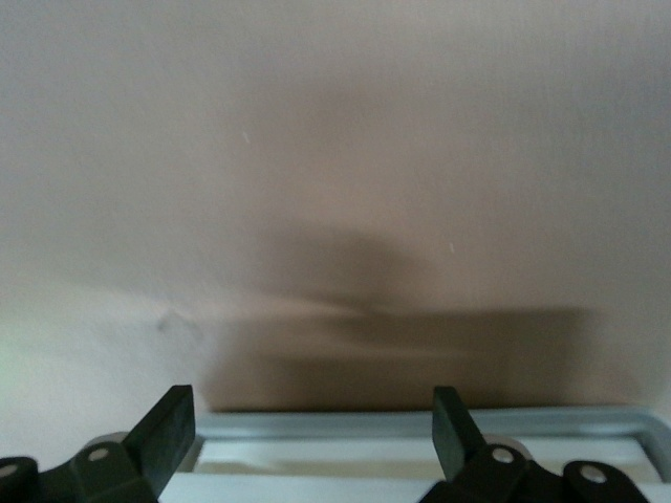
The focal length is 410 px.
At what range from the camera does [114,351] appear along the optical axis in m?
0.244

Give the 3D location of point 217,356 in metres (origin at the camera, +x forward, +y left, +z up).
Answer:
(0.235, 0.070, -0.059)

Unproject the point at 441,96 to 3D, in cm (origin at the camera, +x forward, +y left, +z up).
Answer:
(14.2, -3.6, 5.6)

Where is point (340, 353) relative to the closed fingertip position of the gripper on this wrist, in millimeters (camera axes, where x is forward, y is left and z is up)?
(59, -11, 9)

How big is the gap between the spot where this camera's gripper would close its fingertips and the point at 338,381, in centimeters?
7.5

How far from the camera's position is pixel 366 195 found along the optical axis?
167 millimetres

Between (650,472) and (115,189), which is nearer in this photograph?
(115,189)

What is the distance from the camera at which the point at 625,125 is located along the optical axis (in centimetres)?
14.1

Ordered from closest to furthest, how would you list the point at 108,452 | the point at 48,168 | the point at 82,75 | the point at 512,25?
the point at 108,452 < the point at 512,25 < the point at 82,75 < the point at 48,168

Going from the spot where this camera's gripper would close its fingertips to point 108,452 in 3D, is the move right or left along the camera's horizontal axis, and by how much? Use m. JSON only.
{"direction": "left", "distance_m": 0.050}

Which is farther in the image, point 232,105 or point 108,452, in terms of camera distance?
point 232,105

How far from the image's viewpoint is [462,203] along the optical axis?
0.539 feet

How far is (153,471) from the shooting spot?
0.387 feet

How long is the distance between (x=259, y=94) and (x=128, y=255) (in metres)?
0.107

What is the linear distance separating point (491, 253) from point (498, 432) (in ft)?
0.368

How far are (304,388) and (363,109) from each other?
0.547ft

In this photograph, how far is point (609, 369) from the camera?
0.209 metres

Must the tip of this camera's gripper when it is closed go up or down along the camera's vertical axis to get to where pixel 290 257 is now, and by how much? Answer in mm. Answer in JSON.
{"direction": "up", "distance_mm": 62}

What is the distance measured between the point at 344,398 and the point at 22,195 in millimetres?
197

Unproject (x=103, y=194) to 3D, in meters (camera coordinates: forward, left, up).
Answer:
(0.179, 0.105, 0.027)

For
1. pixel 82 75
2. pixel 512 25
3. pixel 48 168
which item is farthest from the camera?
pixel 48 168

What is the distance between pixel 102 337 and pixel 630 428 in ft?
0.977

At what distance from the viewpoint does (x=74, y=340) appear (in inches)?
9.49

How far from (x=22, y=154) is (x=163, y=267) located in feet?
0.244

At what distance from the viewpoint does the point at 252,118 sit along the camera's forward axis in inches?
6.03

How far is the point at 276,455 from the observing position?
23.8cm
